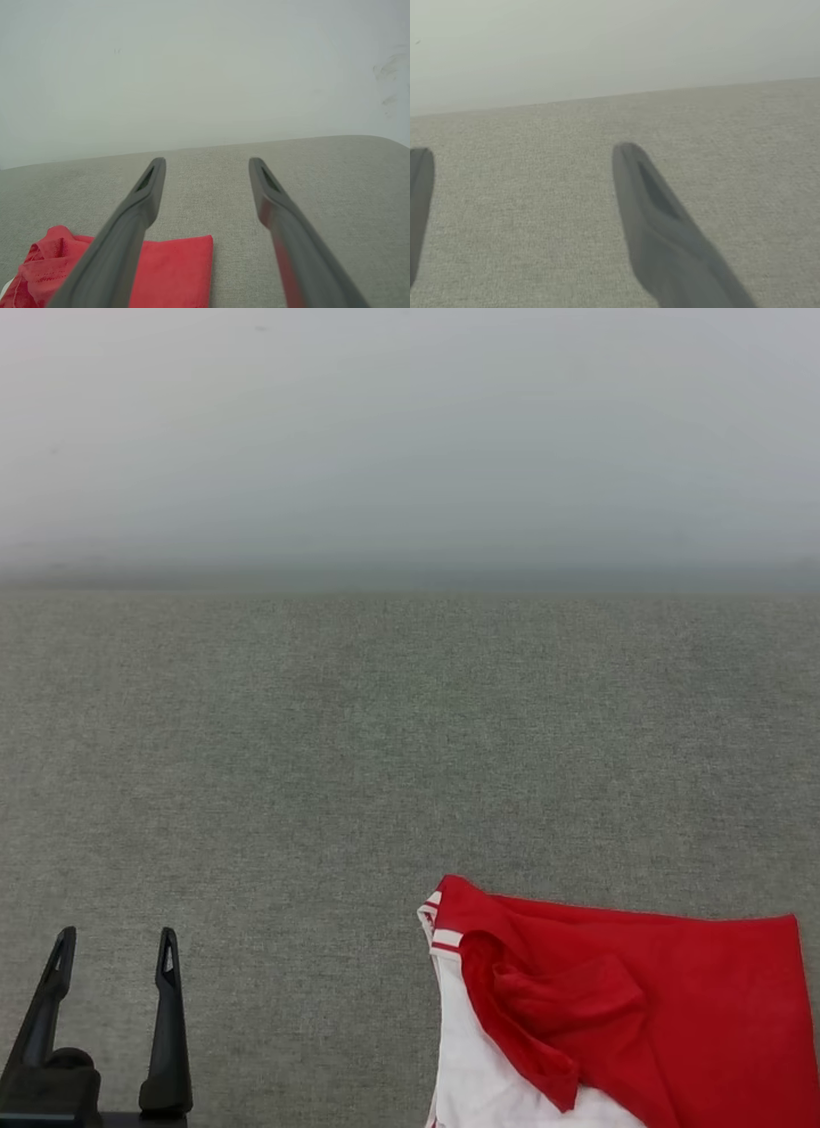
Q: Point (772, 216) is how far from the camera in millimeters? Leave out the unit.
A: 310
Q: Depth comparison between point (724, 162) and point (509, 117): which is farther?
A: point (509, 117)
Q: Estimate depth: point (794, 119). Answer in millimeters. Leave out the unit.
A: 422
Q: I want to know how far point (794, 119) is from point (724, 162). Answer in millimeters. Leave out the unit.
A: 100
Q: hey which is further back, point (722, 126) or point (454, 30)
A: point (454, 30)
